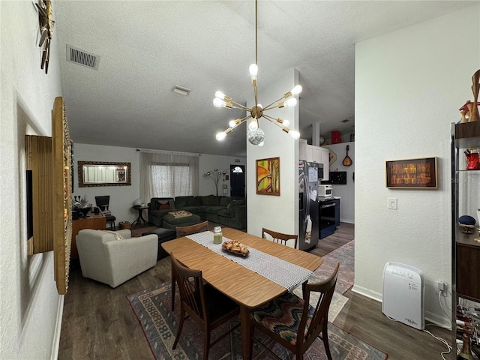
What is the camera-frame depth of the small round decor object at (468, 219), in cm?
155.7
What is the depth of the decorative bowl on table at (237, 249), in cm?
185.4
